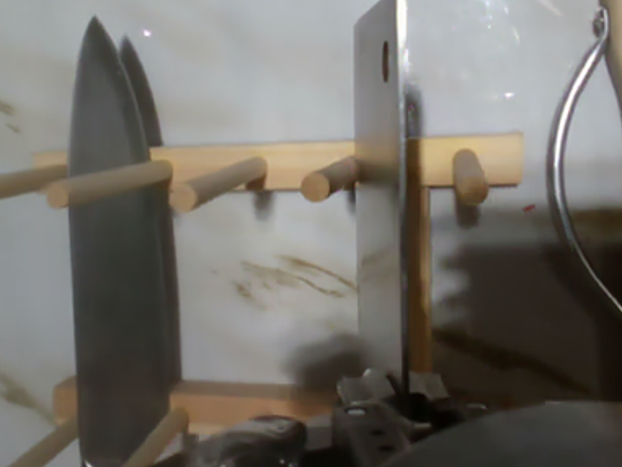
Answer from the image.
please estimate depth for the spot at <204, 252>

Somewhere near 338 millimetres.

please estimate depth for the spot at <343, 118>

Somewhere near 318 millimetres.

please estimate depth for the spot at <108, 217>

Somewhere near 303 millimetres.

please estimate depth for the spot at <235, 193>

Somewhere near 331 millimetres.

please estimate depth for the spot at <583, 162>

Somewhere near 305 millimetres.

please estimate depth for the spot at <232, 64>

Somewhere near 322 millimetres.

